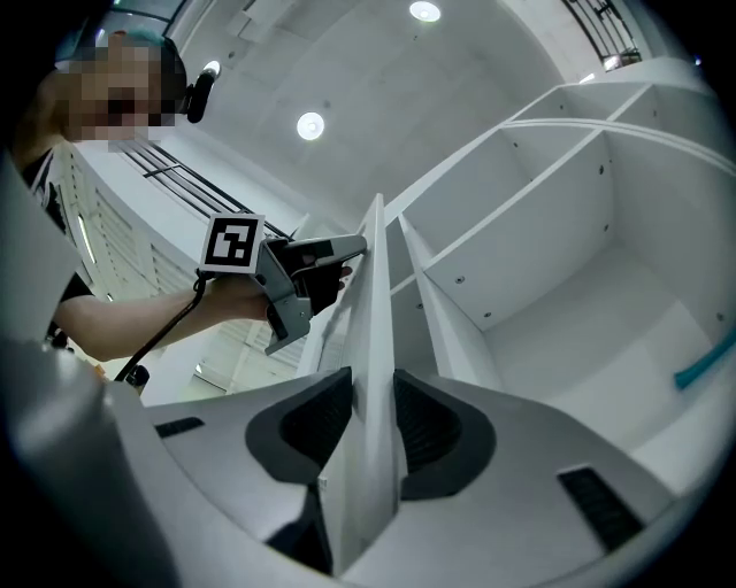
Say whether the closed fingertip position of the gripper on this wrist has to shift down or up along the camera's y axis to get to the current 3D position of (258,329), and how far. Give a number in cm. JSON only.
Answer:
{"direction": "down", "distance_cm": 45.1}

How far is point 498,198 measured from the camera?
16.87 inches

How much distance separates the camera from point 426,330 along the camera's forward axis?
1.160 feet

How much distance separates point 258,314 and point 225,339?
3.063 metres

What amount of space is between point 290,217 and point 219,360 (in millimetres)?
3186

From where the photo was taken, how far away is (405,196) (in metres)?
1.531

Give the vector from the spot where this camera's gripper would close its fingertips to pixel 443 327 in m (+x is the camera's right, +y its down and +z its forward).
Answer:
(0.089, -0.008, 0.080)

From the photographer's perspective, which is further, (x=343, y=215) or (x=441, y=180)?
(x=343, y=215)

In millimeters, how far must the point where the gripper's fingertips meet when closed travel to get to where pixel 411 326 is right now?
258

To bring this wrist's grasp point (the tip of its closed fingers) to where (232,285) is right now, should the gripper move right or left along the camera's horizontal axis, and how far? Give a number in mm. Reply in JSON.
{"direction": "left", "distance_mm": 153}

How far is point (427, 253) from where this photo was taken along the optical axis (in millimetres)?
387

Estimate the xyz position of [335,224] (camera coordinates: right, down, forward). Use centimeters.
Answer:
(-81.7, -145.5, 374.5)

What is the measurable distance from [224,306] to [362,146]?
468.5 centimetres

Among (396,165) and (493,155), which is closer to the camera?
(493,155)

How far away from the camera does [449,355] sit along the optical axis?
0.160 m

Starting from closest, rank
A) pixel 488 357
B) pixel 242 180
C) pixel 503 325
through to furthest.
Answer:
1. pixel 488 357
2. pixel 503 325
3. pixel 242 180

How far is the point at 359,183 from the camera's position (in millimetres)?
4023

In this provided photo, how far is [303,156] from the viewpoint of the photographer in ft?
11.417

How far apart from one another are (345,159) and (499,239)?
4647 millimetres

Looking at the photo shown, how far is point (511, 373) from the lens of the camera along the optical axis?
0.261 m

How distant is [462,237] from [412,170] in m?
4.643

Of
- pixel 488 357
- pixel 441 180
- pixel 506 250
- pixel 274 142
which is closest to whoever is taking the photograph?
pixel 506 250

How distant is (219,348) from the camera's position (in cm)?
238.0

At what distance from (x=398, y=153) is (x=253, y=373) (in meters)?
6.077

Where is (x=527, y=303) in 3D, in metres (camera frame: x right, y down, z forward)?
(0.327, 0.032, 0.292)

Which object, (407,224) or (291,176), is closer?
(407,224)

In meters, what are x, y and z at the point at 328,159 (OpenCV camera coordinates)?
(-1.044, -3.149, 3.573)
